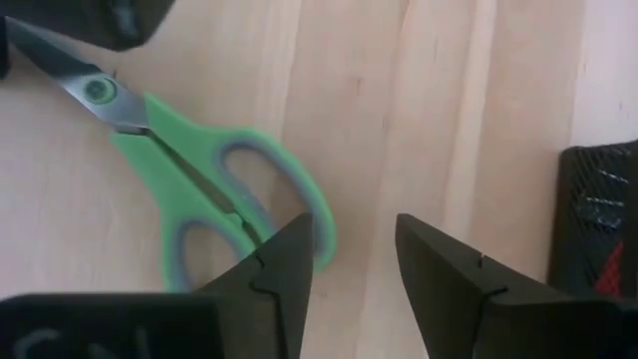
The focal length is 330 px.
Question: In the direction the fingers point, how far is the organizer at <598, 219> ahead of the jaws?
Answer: Approx. 2.7 cm

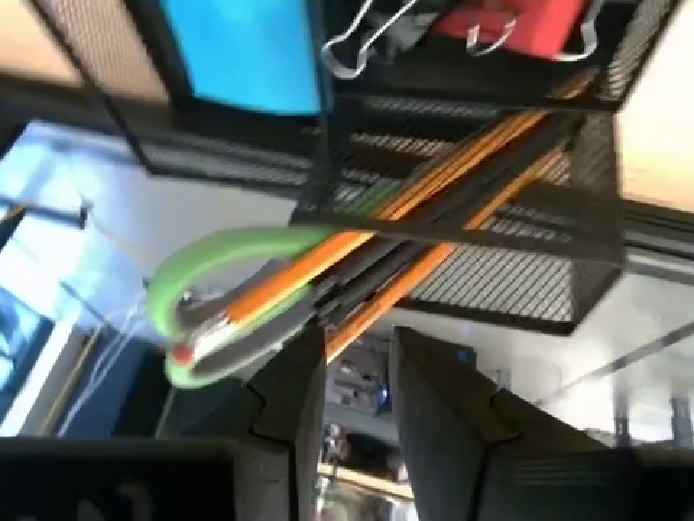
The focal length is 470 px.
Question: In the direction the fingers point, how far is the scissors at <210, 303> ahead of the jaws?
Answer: Approx. 3.9 cm

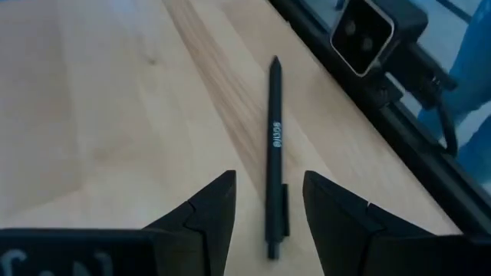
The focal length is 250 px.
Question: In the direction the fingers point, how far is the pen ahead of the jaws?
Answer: Approx. 4.2 cm

